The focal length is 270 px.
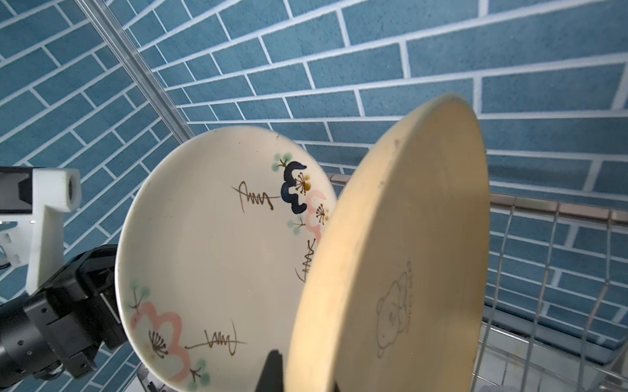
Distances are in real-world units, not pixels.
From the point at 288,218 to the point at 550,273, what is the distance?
357 millimetres

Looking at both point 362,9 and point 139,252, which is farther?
point 362,9

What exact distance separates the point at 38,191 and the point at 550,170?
0.438 meters

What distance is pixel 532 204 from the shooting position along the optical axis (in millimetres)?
322

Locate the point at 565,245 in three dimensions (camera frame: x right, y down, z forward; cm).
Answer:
(28.5, 5.3, 33.6)

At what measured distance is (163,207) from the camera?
0.173 meters

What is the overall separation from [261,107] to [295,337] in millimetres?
441

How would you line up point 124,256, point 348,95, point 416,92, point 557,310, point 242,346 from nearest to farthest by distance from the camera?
point 124,256 → point 242,346 → point 416,92 → point 348,95 → point 557,310

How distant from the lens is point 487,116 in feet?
0.939

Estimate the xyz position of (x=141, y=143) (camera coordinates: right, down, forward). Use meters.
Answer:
(-0.403, -0.113, 0.612)

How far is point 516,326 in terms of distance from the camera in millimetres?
452

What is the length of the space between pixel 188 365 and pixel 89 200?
538 mm

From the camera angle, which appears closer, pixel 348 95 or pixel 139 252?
pixel 139 252

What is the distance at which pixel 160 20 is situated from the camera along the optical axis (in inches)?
17.86

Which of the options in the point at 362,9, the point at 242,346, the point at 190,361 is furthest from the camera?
the point at 362,9

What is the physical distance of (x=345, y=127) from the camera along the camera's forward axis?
39.4cm

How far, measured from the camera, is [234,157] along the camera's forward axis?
21.0cm

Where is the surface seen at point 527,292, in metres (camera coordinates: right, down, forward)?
(0.307, 0.132, 0.419)

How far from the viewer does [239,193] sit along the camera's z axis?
21.8 centimetres

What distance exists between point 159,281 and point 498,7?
1.031ft

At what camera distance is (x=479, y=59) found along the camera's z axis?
25.9 centimetres

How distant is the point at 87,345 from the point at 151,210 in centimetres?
9.9
